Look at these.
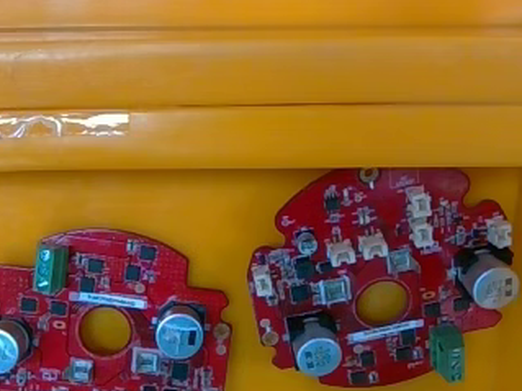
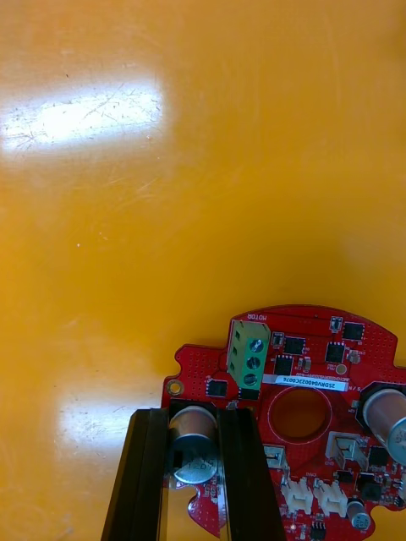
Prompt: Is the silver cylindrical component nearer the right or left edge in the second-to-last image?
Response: left

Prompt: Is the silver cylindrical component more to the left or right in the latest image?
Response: right

